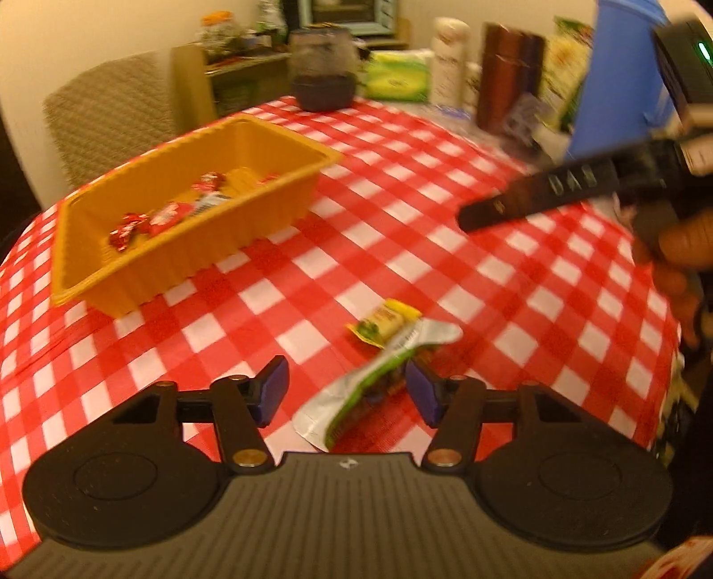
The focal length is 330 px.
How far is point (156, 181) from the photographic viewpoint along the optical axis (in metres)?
0.351

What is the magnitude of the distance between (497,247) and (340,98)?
41.3 centimetres

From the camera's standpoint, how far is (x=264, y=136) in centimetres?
36.1

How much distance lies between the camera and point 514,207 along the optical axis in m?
0.149

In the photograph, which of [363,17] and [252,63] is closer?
[252,63]

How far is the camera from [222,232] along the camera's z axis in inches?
10.39

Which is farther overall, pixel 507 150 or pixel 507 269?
pixel 507 150

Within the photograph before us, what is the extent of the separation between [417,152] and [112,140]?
1018 mm

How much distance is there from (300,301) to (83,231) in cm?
28.0

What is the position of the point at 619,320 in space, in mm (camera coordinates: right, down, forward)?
(250, 35, 229)

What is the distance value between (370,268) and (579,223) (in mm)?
265

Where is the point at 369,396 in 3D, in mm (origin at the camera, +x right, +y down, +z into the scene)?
(13, 69, 191)

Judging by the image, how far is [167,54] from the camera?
3.062 feet

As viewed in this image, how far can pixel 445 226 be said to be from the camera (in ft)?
1.041

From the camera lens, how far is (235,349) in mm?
229

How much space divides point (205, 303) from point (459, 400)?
0.754 ft

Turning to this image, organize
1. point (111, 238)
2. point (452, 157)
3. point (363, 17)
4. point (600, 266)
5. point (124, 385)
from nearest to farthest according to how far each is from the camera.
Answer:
1. point (124, 385)
2. point (600, 266)
3. point (111, 238)
4. point (452, 157)
5. point (363, 17)

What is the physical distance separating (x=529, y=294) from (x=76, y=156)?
1.234 m

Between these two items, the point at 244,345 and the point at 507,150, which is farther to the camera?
the point at 507,150

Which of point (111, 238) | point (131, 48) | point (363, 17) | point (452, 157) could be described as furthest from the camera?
point (363, 17)

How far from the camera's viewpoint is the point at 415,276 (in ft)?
0.895

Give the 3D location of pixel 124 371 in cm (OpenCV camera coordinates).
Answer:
(-17.5, 7.1, 21.2)

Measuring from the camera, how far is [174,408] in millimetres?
76
